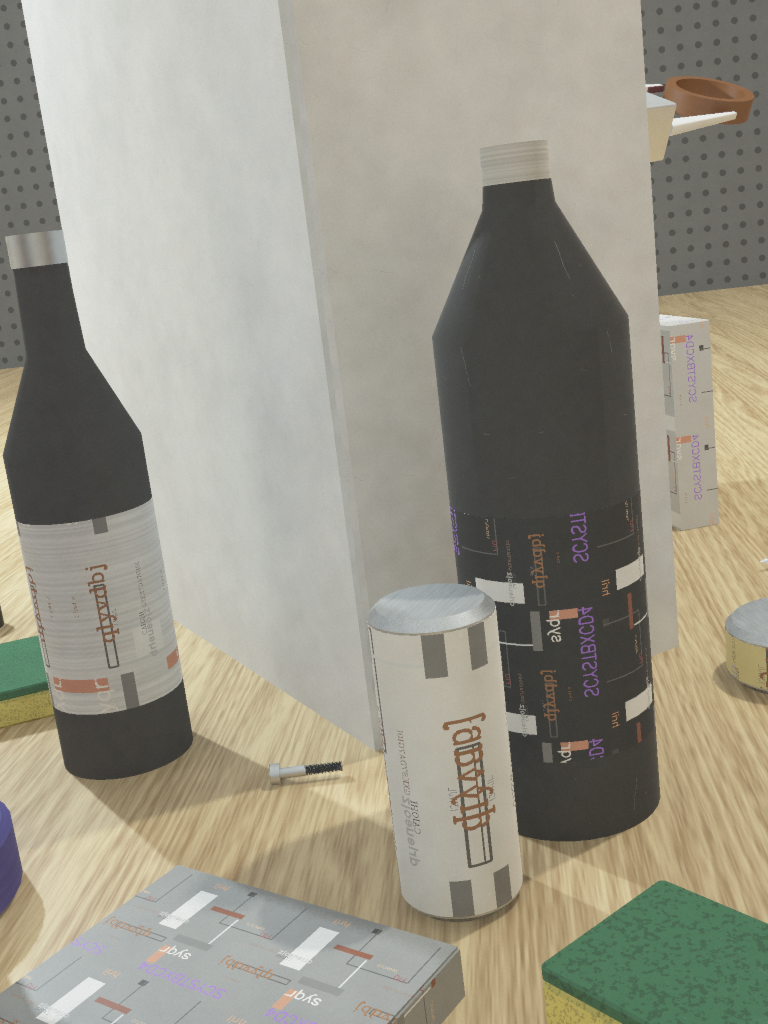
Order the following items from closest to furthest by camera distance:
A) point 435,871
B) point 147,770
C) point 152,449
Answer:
point 435,871 < point 147,770 < point 152,449

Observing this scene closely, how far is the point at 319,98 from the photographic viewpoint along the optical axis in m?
0.571

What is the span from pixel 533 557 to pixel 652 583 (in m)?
0.249

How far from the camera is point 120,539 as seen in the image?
2.084 feet

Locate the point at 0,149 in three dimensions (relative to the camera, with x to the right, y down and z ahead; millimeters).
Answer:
(-1059, -1001, 3231)

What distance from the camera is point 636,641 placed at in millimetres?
531

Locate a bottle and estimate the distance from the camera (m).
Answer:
(551, 502), 0.500 m

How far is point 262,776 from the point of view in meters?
0.641

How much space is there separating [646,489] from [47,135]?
559 millimetres

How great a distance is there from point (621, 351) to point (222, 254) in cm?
28.1

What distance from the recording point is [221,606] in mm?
824

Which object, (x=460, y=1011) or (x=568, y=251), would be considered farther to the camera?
(x=568, y=251)

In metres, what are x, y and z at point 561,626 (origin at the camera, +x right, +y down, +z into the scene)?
(0.078, 0.050, 0.514)

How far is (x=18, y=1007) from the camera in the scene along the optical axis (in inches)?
17.05

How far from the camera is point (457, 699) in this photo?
1.511ft

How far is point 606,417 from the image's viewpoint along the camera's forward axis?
1.639 feet

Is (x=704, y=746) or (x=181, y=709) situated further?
(x=181, y=709)

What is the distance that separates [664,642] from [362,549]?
23.5cm
